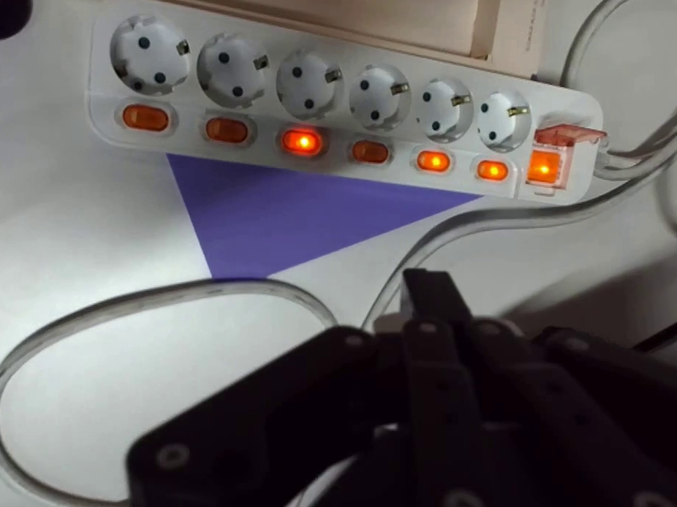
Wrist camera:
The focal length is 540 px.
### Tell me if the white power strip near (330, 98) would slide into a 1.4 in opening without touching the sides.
no

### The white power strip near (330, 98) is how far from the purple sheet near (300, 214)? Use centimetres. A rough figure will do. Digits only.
8

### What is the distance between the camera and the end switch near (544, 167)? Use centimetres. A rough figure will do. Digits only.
35

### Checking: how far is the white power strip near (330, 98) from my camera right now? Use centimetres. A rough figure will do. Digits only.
32

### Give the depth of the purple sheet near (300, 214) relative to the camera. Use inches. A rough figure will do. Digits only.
14

